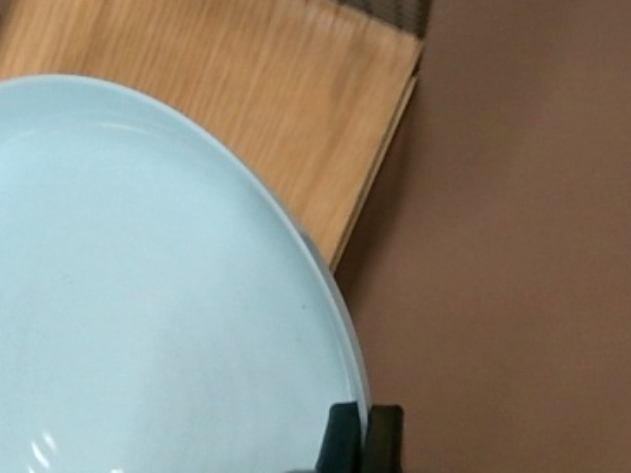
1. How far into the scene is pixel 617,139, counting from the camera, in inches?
15.5 in
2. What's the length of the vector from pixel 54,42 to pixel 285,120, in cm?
9.0 cm
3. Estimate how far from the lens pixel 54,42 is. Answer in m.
0.261 m
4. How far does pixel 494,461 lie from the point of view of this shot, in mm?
437 mm
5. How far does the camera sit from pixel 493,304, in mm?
420 mm
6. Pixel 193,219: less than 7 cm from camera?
no
